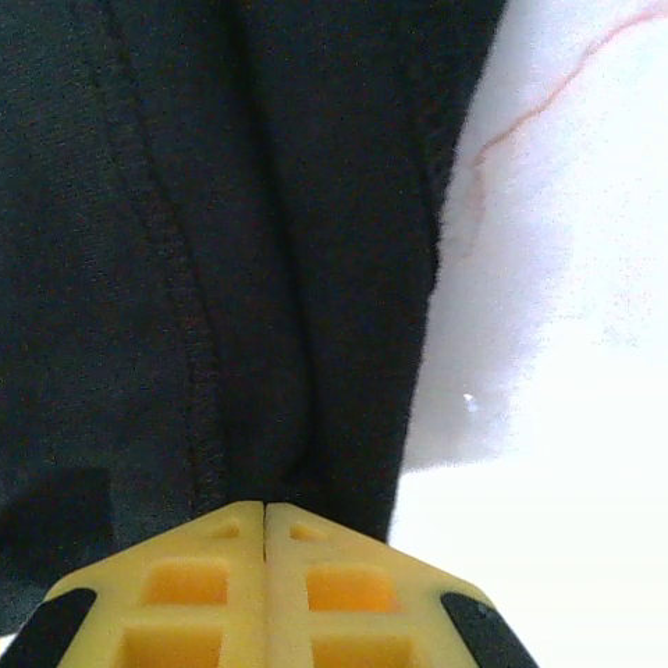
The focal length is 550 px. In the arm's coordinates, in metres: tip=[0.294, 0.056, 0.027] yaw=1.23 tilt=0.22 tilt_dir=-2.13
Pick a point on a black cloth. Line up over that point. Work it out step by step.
Black cloth: at (128, 235)
Where the gripper would land: (277, 498)
Gap right in the image ≈ -0.024 m
Gap up in the image ≈ 0.048 m
Image right, in the arm's axes = (cos(yaw), sin(yaw)) = (cos(1.23), sin(1.23)) = (0.334, 0.942)
Image up, in the arm's axes = (-sin(yaw), cos(yaw)) = (-0.942, 0.334)
Move = gap right × image right + gap up × image up = -0.024 × (0.334, 0.942) + 0.048 × (-0.942, 0.334) = (-0.053, -0.007) m
Goal = tip + move = (0.294, 0.056) + (-0.053, -0.007) = (0.241, 0.049) m
Length of the move = √((-0.053)² + (-0.007)²) = 0.053 m
Lined up before the move (within 0.02 m)? 0.053 ≥ 0.02, so no
